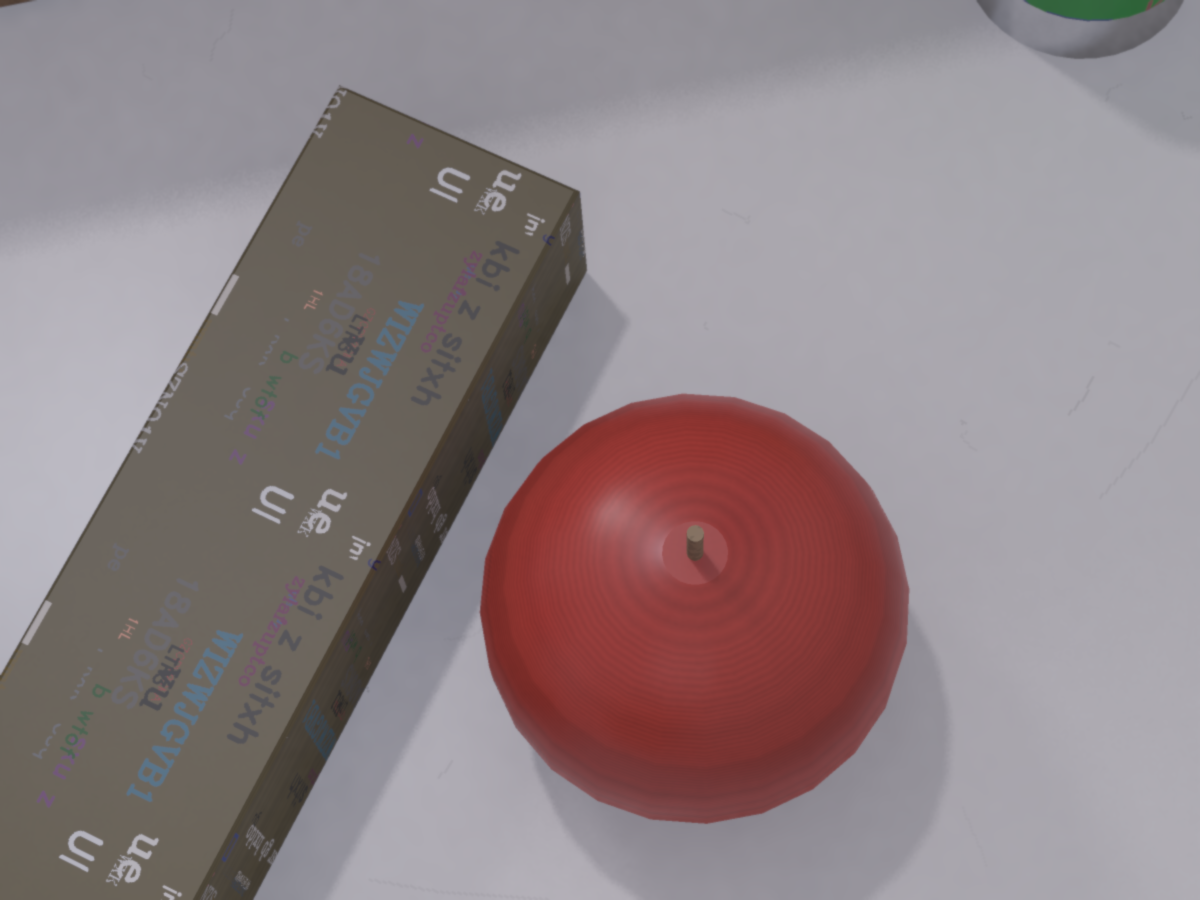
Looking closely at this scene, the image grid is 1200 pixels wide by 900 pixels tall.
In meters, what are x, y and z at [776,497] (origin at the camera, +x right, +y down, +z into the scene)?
(0.027, 0.007, 0.398)

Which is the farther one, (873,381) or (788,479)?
(873,381)

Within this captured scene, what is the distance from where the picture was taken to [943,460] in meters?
0.463

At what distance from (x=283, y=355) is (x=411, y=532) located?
0.036m

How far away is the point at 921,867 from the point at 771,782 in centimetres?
5.0

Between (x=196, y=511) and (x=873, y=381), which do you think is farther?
(x=873, y=381)

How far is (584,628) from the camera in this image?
395 millimetres

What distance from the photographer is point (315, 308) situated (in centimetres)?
43.6

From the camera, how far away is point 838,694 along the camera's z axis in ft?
1.309

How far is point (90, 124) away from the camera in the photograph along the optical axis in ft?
1.604

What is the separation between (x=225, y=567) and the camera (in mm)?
423

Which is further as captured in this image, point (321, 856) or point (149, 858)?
point (321, 856)

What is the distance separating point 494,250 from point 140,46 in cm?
9.8

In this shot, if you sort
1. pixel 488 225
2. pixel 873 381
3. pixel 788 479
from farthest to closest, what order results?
pixel 873 381, pixel 488 225, pixel 788 479

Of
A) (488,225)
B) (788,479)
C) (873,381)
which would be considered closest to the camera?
(788,479)

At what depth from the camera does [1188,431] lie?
0.464 meters

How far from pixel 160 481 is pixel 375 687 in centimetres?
5.5

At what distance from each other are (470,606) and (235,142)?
100mm

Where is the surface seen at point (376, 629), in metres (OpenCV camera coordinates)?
(-0.037, 0.030, 0.441)

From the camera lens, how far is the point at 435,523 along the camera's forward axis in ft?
1.470

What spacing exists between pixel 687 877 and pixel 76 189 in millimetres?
169

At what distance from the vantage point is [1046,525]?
1.505 feet

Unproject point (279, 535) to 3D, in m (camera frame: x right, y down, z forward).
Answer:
(-0.052, 0.014, 0.424)
